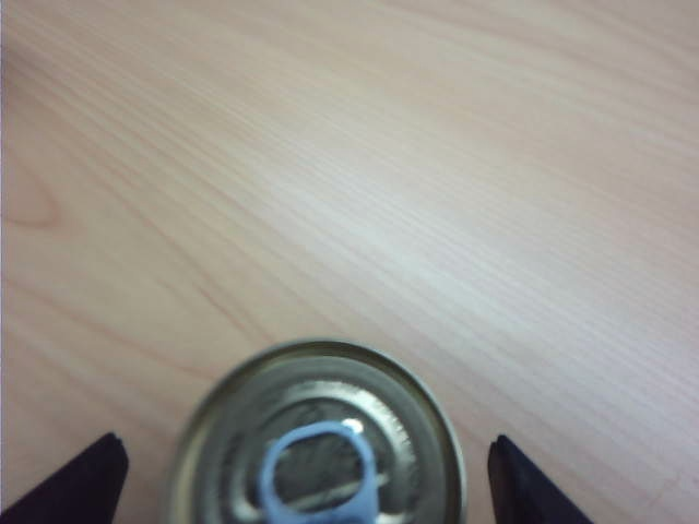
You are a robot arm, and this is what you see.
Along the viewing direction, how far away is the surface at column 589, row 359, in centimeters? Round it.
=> about 15 cm
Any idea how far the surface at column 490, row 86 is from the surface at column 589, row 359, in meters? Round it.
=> about 0.12 m
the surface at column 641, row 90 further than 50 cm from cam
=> no
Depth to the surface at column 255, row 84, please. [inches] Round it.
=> about 8 in
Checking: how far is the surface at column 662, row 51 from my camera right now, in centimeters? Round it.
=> about 23 cm
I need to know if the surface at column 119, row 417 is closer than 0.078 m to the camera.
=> no
